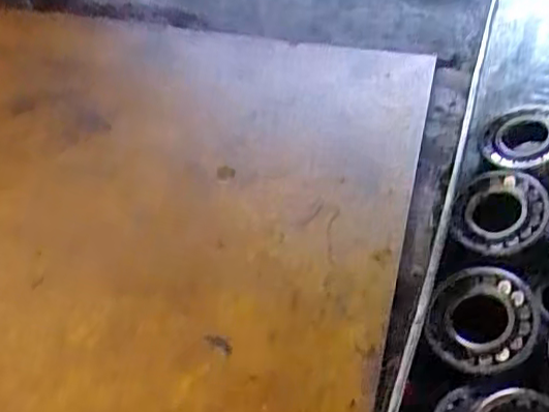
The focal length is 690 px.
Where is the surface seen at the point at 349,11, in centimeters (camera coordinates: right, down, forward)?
(13.1, -33.5, 118.7)

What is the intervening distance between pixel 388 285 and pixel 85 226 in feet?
1.868

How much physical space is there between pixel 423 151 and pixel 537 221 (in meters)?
0.282

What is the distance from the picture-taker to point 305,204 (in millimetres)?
1037

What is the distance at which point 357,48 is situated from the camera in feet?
4.605

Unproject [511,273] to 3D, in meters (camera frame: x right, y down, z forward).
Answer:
(0.247, 0.071, 0.713)

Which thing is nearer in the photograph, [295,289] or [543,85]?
[295,289]

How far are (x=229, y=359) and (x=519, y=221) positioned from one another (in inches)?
15.30

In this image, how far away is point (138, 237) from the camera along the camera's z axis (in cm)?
110.7

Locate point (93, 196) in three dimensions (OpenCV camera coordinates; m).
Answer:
(-0.310, -0.017, 1.187)

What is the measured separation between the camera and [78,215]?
3.999ft

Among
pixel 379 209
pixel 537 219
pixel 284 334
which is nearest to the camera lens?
pixel 537 219

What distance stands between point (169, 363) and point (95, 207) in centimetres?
41.6

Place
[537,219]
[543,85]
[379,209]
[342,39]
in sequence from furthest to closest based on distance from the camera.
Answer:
[342,39]
[543,85]
[379,209]
[537,219]

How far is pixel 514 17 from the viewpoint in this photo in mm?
1064

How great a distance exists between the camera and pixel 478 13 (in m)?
1.503

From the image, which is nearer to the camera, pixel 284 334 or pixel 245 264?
pixel 284 334

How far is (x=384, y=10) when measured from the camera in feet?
4.215

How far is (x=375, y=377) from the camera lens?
83.5 cm

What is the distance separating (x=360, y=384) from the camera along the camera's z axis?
2.733ft

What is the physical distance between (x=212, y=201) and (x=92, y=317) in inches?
10.41

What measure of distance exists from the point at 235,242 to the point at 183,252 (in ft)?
0.292

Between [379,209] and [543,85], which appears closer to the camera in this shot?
[379,209]
